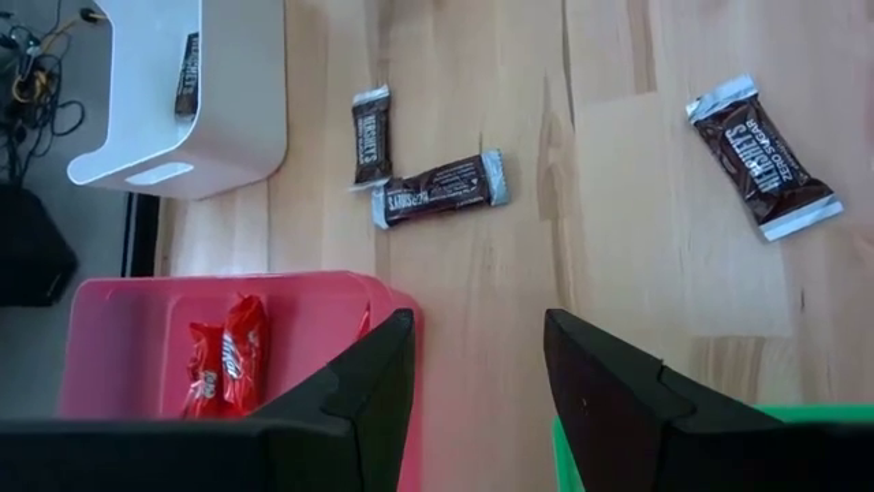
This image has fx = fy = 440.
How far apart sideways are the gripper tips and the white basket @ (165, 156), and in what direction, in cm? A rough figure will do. For the fingers to line up with the white basket @ (165, 156), the hand should shift 18 cm to the left.
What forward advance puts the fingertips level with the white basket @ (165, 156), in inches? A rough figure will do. The approach depth from the fingertips to the white basket @ (165, 156) is about 7 in.
